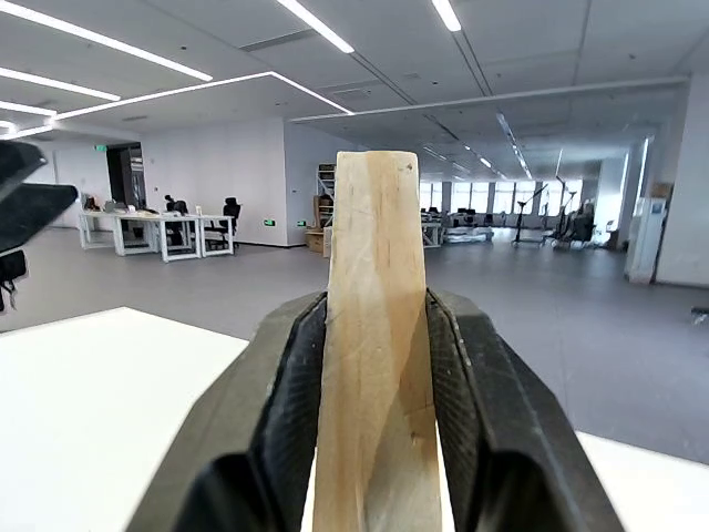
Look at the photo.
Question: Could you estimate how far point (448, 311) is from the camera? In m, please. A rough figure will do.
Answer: ~0.08 meters

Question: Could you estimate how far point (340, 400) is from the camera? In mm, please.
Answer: ~85 millimeters

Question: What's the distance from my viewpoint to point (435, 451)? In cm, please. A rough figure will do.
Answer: ~8 centimeters

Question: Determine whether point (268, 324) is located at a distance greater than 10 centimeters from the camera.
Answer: no

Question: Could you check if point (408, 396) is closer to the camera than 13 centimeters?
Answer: yes

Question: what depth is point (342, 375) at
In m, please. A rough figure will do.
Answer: ~0.09 meters

